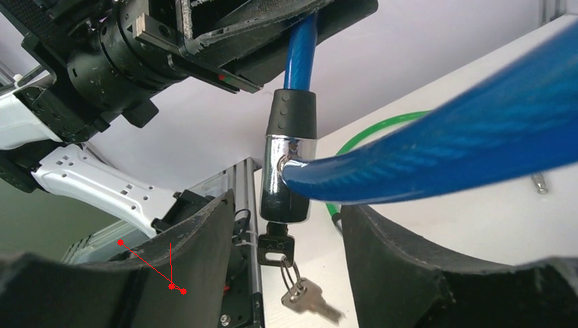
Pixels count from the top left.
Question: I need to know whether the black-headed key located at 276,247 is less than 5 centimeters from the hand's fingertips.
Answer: yes

